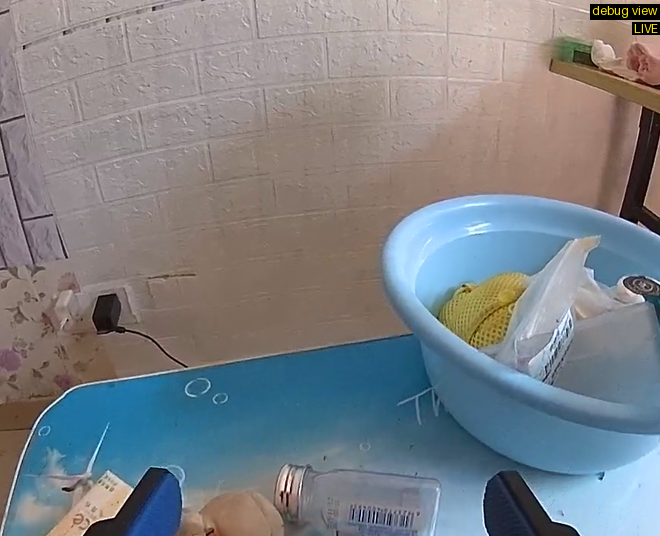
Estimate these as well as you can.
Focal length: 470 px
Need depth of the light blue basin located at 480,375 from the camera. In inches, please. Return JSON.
{"estimate_in": 7.4}

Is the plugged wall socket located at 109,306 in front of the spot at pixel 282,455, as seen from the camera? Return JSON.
{"estimate": false}

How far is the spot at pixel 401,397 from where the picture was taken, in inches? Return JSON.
{"estimate_in": 12.0}

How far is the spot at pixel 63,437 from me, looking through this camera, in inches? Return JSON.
{"estimate_in": 11.1}

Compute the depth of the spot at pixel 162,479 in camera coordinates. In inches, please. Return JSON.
{"estimate_in": 3.9}

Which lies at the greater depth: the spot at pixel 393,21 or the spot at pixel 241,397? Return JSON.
{"estimate": "spot at pixel 393,21"}

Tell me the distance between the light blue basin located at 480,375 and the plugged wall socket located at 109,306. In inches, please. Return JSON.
{"estimate_in": 30.2}

